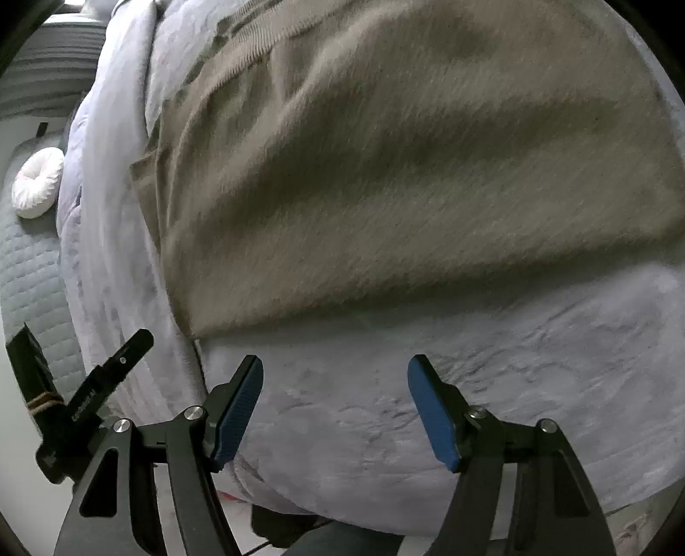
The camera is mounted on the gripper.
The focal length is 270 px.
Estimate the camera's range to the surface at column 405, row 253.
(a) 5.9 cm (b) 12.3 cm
b
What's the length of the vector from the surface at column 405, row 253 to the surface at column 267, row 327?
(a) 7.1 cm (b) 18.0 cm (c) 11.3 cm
c
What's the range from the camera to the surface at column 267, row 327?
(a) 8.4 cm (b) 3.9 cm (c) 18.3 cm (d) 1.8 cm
c
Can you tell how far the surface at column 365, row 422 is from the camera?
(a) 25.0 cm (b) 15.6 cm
b
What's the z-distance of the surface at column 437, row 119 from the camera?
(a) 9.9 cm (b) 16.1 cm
a
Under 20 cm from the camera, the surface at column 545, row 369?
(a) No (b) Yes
b
